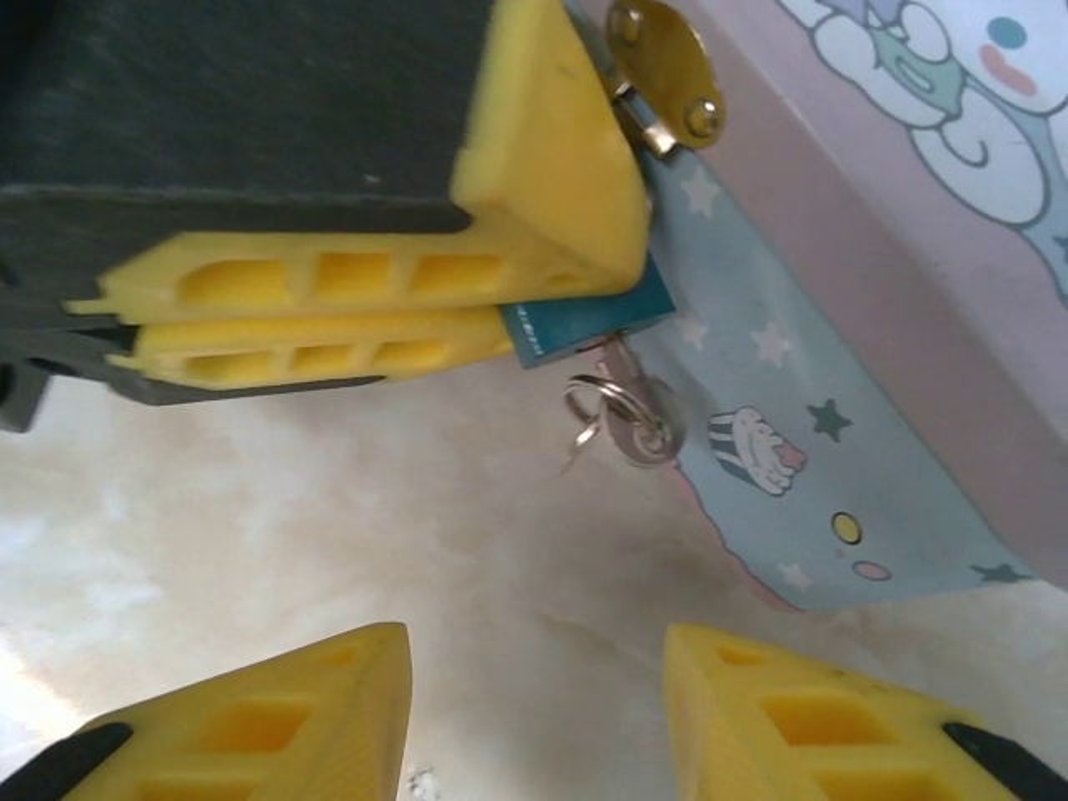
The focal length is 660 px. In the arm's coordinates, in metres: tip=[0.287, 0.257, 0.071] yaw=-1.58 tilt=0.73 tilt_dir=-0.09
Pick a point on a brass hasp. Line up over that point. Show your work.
Brass hasp: pixel (664, 67)
Spot straight below the gripper: (515, 632)
Offset right in the picture ≈ 0.013 m
Offset up in the picture ≈ 0.073 m
Picture right, in the arm's axes = (cos(yaw), sin(yaw)) = (cos(-1.58), sin(-1.58)) = (-0.009, -1.000)
Picture up, in the arm's axes = (-sin(yaw), cos(yaw)) = (1.000, -0.009)
Move = offset right × picture right + offset up × picture up = 0.013 × (-0.009, -1.000) + 0.073 × (1.000, -0.009) = (0.073, -0.014) m
Target = tip + move = (0.287, 0.257) + (0.073, -0.014) = (0.360, 0.243) m
Length of the move = √(0.073² + (-0.014)²) = 0.074 m
Already lined up (within 0.02 m)? 0.074 ≥ 0.02, so no
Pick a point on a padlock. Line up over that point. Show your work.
Padlock: pixel (588, 326)
Spot straight below the gripper: (515, 632)
Offset right in the picture ≈ 0.006 m
Offset up in the picture ≈ 0.044 m
Picture right, in the arm's axes = (cos(yaw), sin(yaw)) = (cos(-1.58), sin(-1.58)) = (-0.009, -1.000)
Picture up, in the arm's axes = (-sin(yaw), cos(yaw)) = (1.000, -0.009)
Move = offset right × picture right + offset up × picture up = 0.006 × (-0.009, -1.000) + 0.044 × (1.000, -0.009) = (0.044, -0.006) m
Target = tip + move = (0.287, 0.257) + (0.044, -0.006) = (0.331, 0.251) m
Length of the move = √(0.044² + (-0.006)²) = 0.044 m
Already lined up (within 0.02 m)? 0.044 ≥ 0.02, so no
